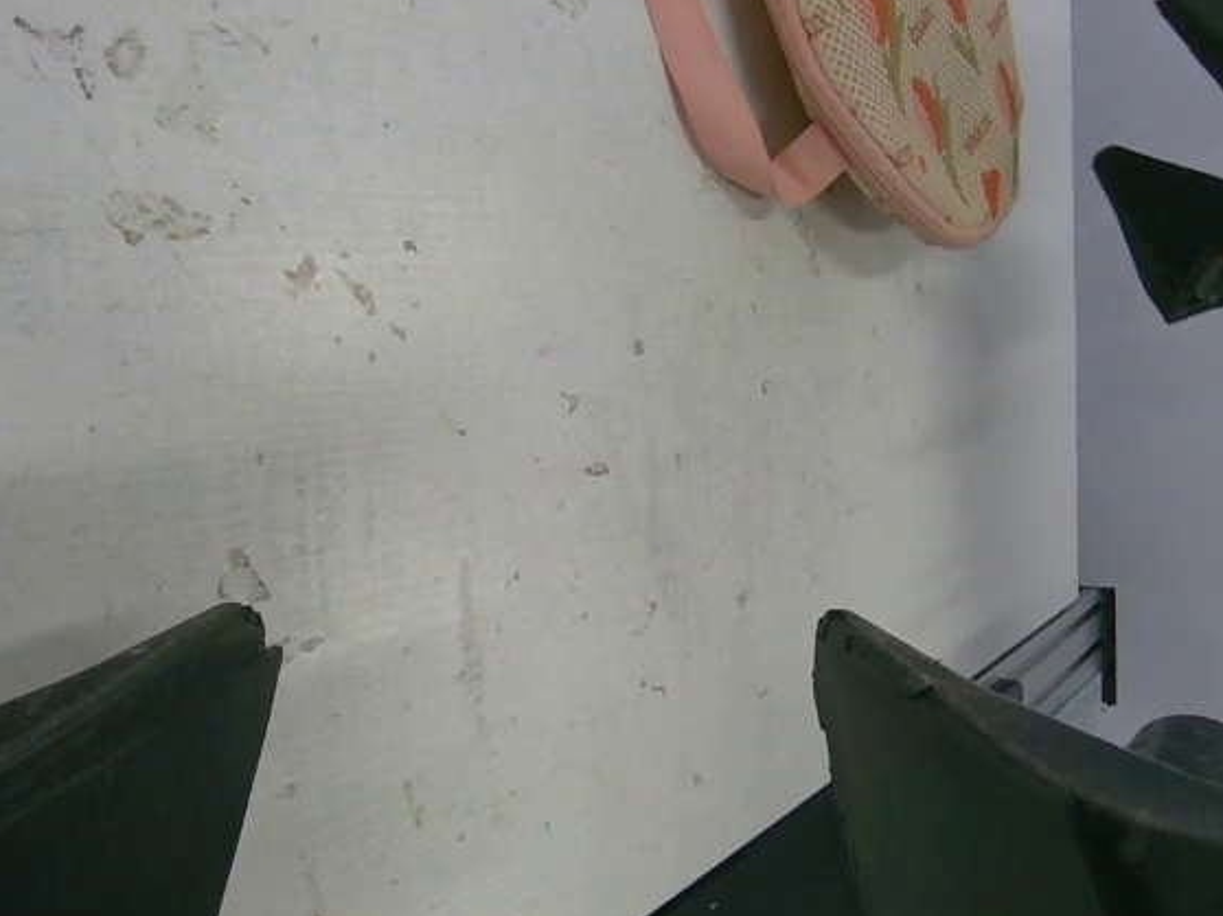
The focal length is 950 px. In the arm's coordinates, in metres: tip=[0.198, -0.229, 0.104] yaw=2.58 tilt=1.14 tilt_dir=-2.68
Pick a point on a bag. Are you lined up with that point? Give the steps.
Bag: pixel (899, 44)
Going straight down, the gripper lands at: (235, 591)
Offset right in the picture ≈ 0.220 m
Offset up in the picture ≈ 0.187 m
Picture right, in the arm's axes = (cos(yaw), sin(yaw)) = (cos(2.58), sin(2.58)) = (-0.846, 0.533)
Picture up, in the arm's axes = (-sin(yaw), cos(yaw)) = (-0.533, -0.846)
Move = offset right * picture right + offset up * picture up = 0.220 * (-0.846, 0.533) + 0.187 * (-0.533, -0.846) = (-0.286, -0.041) m
Goal = tip + move = (0.198, -0.229) + (-0.286, -0.041) = (-0.088, -0.270) m
Length of the move = sqrt((-0.286)^2 + (-0.041)^2) = 0.289 m
Lined up (within 0.02 m)? 0.289 >= 0.02, so no
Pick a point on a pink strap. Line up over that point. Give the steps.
Pink strap: pixel (790, 178)
Going straight down, the gripper lands at: (235, 591)
Offset right in the picture ≈ 0.197 m
Offset up in the picture ≈ 0.141 m
Picture right, in the arm's axes = (cos(yaw), sin(yaw)) = (cos(2.58), sin(2.58)) = (-0.846, 0.533)
Picture up, in the arm's axes = (-sin(yaw), cos(yaw)) = (-0.533, -0.846)
Move = offset right * picture right + offset up * picture up = 0.197 * (-0.846, 0.533) + 0.141 * (-0.533, -0.846) = (-0.242, -0.014) m
Goal = tip + move = (0.198, -0.229) + (-0.242, -0.014) = (-0.044, -0.243) m
Length of the move = sqrt((-0.242)^2 + (-0.014)^2) = 0.242 m
Lined up before the move (within 0.02 m)? 0.242 >= 0.02, so no
